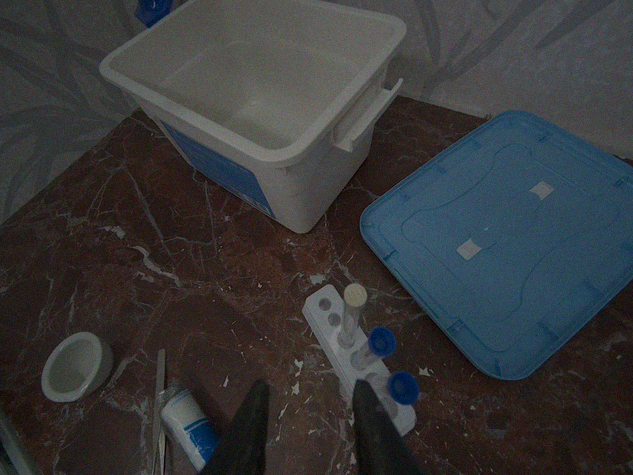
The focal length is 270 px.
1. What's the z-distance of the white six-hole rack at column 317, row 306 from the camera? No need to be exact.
29 centimetres
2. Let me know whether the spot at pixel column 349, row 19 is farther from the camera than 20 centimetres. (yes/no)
yes
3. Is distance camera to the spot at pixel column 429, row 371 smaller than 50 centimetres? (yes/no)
yes
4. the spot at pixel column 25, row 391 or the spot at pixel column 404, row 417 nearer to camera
the spot at pixel column 404, row 417
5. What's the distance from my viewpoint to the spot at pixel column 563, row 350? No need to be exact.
30 centimetres
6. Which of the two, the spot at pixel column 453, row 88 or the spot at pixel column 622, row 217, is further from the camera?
the spot at pixel column 453, row 88
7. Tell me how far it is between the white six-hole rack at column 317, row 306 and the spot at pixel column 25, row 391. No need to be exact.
39 centimetres
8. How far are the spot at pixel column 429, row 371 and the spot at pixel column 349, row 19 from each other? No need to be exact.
40 centimetres
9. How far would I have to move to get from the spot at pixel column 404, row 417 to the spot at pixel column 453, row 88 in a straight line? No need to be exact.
50 centimetres
